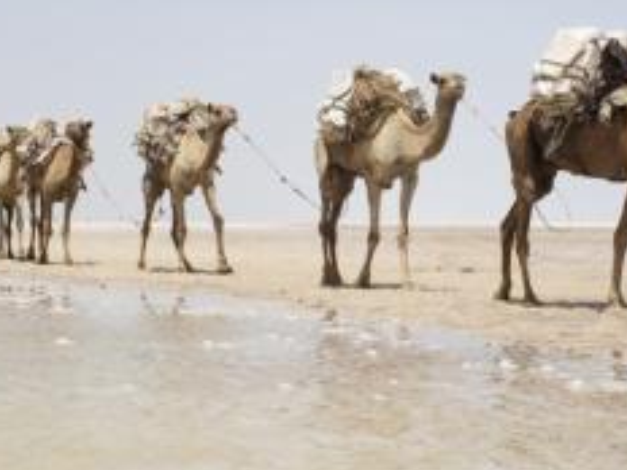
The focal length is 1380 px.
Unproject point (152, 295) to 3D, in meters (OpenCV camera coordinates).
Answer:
(-1.99, 0.75, 17.42)

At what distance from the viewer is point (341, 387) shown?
8.85 metres

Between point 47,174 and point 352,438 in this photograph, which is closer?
point 352,438

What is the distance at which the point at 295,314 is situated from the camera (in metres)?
14.7

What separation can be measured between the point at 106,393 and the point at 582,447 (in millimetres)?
3134

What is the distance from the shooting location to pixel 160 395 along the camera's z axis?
27.6 ft

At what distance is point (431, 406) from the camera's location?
8.05 metres

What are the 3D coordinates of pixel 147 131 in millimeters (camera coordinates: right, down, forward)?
(-2711, -1708, 22831)

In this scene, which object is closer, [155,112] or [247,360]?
[247,360]

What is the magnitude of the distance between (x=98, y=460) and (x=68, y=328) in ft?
21.6

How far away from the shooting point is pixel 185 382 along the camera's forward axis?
903 centimetres

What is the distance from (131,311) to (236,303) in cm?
174

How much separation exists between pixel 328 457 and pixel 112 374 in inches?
132

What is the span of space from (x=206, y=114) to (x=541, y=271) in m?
6.59

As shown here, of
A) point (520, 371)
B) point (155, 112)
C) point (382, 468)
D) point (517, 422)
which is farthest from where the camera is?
point (155, 112)

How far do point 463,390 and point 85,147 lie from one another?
1852cm

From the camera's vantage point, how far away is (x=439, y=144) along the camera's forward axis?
17.8 m

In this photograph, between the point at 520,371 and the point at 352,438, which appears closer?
the point at 352,438

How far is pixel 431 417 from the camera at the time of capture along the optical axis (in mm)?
7646

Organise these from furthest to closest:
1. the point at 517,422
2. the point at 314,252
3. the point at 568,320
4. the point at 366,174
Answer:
1. the point at 314,252
2. the point at 366,174
3. the point at 568,320
4. the point at 517,422

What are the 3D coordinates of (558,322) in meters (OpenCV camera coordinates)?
(2.41, 0.87, 13.53)

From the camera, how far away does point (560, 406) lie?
8034 mm

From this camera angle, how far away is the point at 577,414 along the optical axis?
7.73 meters
